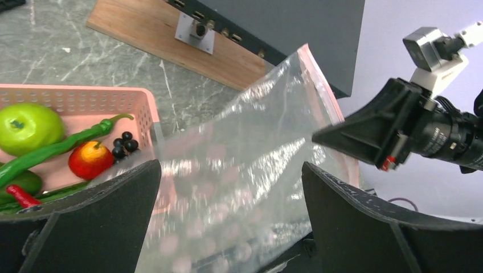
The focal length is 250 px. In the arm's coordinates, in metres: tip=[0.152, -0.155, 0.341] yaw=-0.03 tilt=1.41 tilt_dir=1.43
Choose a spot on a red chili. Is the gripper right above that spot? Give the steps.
Red chili: at (24, 198)
Where the gripper would land: (122, 228)
Error right in the picture ~ -0.130 m
Error up in the picture ~ 0.015 m
Picture right, in the arm's axes = (cos(yaw), sin(yaw)) = (cos(-0.03), sin(-0.03)) = (1.000, -0.030)
Picture up, in the arm's axes = (-sin(yaw), cos(yaw)) = (0.030, 1.000)
Move = error right * picture right + error up * picture up = -0.130 * (1.000, -0.030) + 0.015 * (0.030, 1.000) = (-0.130, 0.019) m
Goal = tip + move = (0.152, -0.155) + (-0.130, 0.019) = (0.022, -0.136) m
Length of the move = sqrt((-0.130)**2 + 0.019**2) = 0.131 m
Lined up (within 0.02 m)? 0.131 >= 0.02, so no
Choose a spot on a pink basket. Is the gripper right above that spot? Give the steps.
Pink basket: at (84, 104)
Where the gripper would land: (122, 228)
Error right in the picture ~ -0.107 m
Error up in the picture ~ 0.176 m
Picture right, in the arm's axes = (cos(yaw), sin(yaw)) = (cos(-0.03), sin(-0.03)) = (1.000, -0.030)
Picture up, in the arm's axes = (-sin(yaw), cos(yaw)) = (0.030, 1.000)
Move = error right * picture right + error up * picture up = -0.107 * (1.000, -0.030) + 0.176 * (0.030, 1.000) = (-0.102, 0.179) m
Goal = tip + move = (0.152, -0.155) + (-0.102, 0.179) = (0.050, 0.024) m
Length of the move = sqrt((-0.102)**2 + 0.179**2) = 0.206 m
Lined up (within 0.02 m)? 0.206 >= 0.02, so no
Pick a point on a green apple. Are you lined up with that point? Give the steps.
Green apple: at (32, 128)
Where the gripper would land: (122, 228)
Error right in the picture ~ -0.149 m
Error up in the picture ~ 0.103 m
Picture right, in the arm's axes = (cos(yaw), sin(yaw)) = (cos(-0.03), sin(-0.03)) = (1.000, -0.030)
Picture up, in the arm's axes = (-sin(yaw), cos(yaw)) = (0.030, 1.000)
Move = error right * picture right + error up * picture up = -0.149 * (1.000, -0.030) + 0.103 * (0.030, 1.000) = (-0.146, 0.107) m
Goal = tip + move = (0.152, -0.155) + (-0.146, 0.107) = (0.006, -0.048) m
Length of the move = sqrt((-0.146)**2 + 0.107**2) = 0.181 m
Lined up (within 0.02 m)? 0.181 >= 0.02, so no
